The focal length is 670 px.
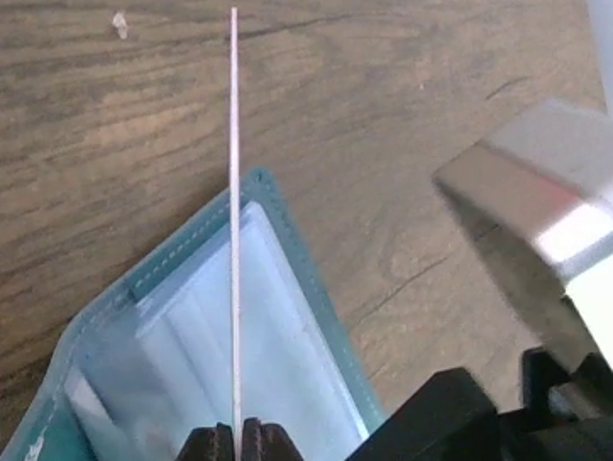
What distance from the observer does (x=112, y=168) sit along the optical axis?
157 millimetres

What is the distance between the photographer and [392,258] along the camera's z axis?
25.8 cm

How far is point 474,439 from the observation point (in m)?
0.14

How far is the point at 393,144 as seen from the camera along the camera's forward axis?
26.8 cm

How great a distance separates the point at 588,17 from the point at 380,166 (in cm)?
35.6

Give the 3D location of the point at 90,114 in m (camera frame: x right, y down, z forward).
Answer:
(-0.051, -0.028, 0.153)

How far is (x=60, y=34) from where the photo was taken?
0.487ft

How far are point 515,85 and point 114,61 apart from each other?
0.28 metres

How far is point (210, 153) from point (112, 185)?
0.119ft

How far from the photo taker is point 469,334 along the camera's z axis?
12.05 inches

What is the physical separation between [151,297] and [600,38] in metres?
0.54

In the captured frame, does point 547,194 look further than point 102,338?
No

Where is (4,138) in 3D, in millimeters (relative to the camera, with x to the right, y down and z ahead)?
(-64, -20, 135)

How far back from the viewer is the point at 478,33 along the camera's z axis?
34.9 cm

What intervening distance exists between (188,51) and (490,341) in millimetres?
210

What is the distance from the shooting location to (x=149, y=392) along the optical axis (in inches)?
6.16

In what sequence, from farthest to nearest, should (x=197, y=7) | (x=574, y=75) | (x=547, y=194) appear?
(x=574, y=75) > (x=197, y=7) > (x=547, y=194)

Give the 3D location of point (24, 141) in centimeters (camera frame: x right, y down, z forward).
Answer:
(-6.1, -1.9, 13.9)

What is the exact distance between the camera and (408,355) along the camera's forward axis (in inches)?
10.29

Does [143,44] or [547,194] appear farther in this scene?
[143,44]

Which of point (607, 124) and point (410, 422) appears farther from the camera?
point (410, 422)

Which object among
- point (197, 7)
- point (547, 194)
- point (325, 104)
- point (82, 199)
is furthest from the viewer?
point (325, 104)

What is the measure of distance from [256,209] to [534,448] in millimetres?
97
